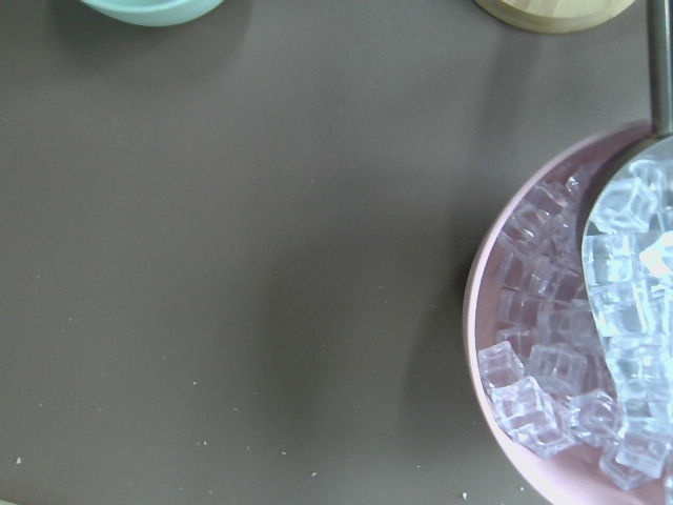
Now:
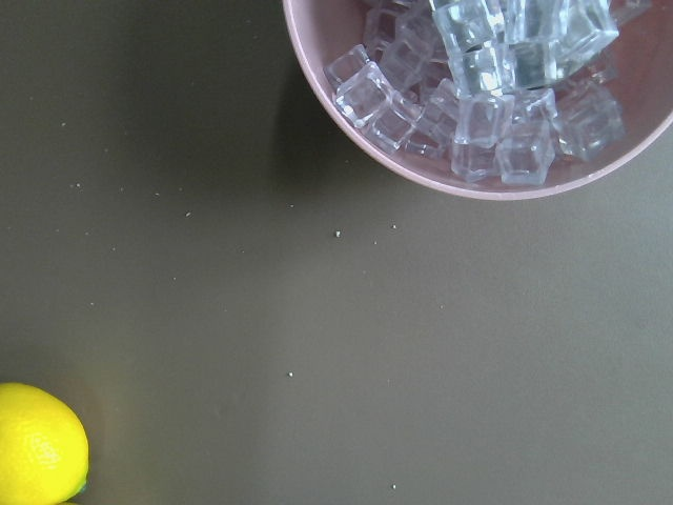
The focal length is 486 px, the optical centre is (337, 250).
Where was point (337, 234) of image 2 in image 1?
[463, 495]
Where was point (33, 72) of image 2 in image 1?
[168, 329]
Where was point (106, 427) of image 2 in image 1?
out of view
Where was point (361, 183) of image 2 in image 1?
[488, 444]
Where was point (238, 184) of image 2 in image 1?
[365, 443]
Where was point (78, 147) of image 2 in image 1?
[207, 403]
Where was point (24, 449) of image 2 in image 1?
out of view
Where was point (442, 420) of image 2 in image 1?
out of view
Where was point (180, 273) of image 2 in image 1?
out of view
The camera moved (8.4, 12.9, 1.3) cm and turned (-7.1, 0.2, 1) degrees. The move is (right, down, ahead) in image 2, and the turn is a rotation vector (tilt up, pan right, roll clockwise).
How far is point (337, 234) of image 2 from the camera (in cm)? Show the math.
In image 1: (463, 495)
Lens distortion: small
With the camera's turn undone = (463, 495) rotated by (7.1, -0.2, -1) degrees = (458, 421)
Disparity in y = 421 − 234 = 187 px
Pixels from centre = 421 − 250 = 171 px
Depth = (focal length × move down − pixels from centre × move ahead) ÷ disparity = (486 × 12.9 − 171 × 1.3) ÷ 187 = (6269.4 − 222.3) ÷ 187 = 6047.1 ÷ 187 = 32.3 cm
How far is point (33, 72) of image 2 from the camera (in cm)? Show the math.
In image 1: (168, 329)
Lens distortion: small
With the camera's turn undone = (168, 329) rotated by (7.1, -0.2, -1) degrees = (169, 271)
Disparity in y = 271 − 72 = 199 px
Pixels from centre = 271 − 250 = 21 px
Depth = (focal length × move down − pixels from centre × move ahead) ÷ disparity = (486 × 12.9 − 21 × 1.3) ÷ 199 = (6269.4 − 27.3) ÷ 199 = 6242.1 ÷ 199 = 31.4 cm
